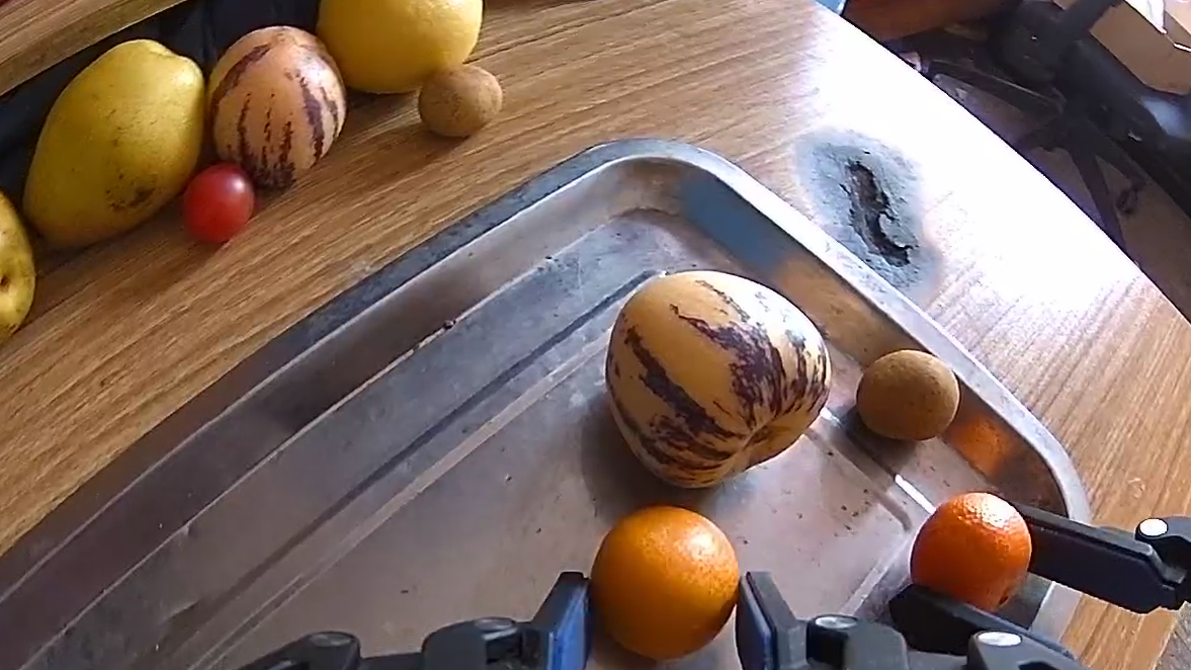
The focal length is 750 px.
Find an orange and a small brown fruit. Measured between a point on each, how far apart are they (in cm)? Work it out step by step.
Orange: at (665, 576), depth ≈ 14.1 cm
Small brown fruit: at (908, 396), depth ≈ 20.1 cm
Offset across the image ≈ 7.7 cm
Depth offset = 20.1 − 14.1 = 6.0 cm
Distance = √(offset across the image² + depth offset²) = √(7.7² + 6.0²) = 9.8 cm
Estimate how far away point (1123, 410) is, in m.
0.246
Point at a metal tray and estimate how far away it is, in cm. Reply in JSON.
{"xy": [304, 520], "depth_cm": 16.7}
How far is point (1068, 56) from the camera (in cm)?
115.4
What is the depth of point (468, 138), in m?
0.242
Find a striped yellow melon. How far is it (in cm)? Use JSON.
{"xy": [718, 379], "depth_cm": 15.9}
